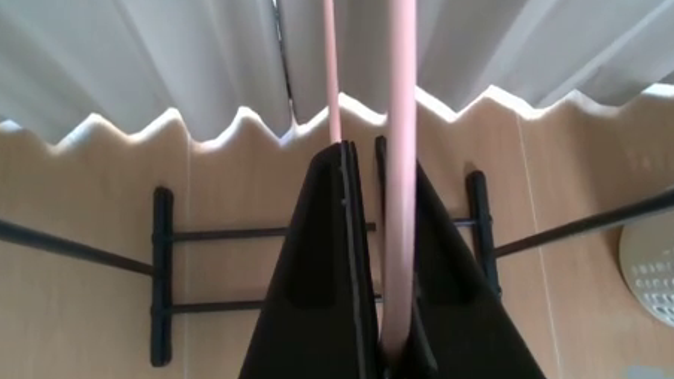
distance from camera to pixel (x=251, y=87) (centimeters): 101
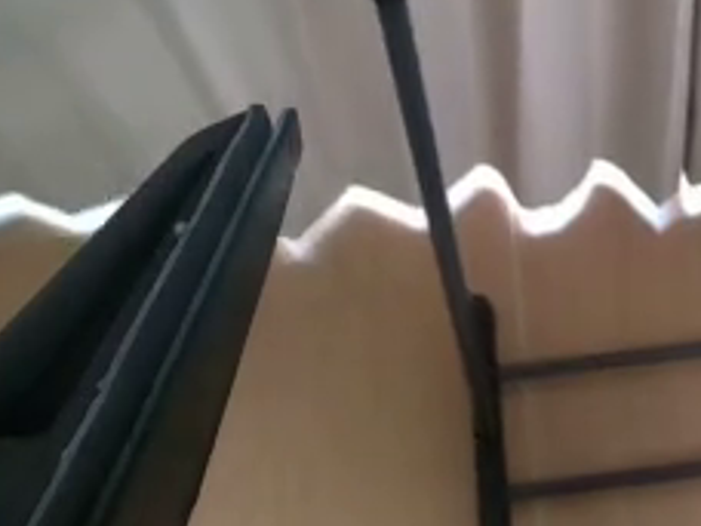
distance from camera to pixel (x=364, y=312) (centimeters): 146
